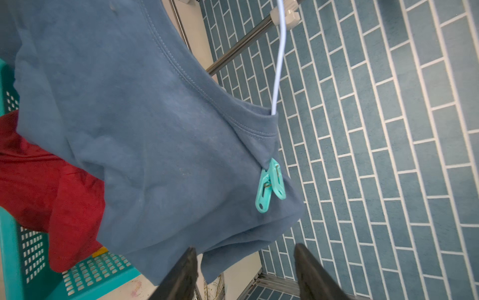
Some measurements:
Operator: Which side of the laundry basket located at (98,274) would you tap to send it away from the middle of the picture, right or left?
Robot: Right
Operator: Would the laundry basket located at (98,274) get closer to the centre if the camera's view shifted right?
Robot: No
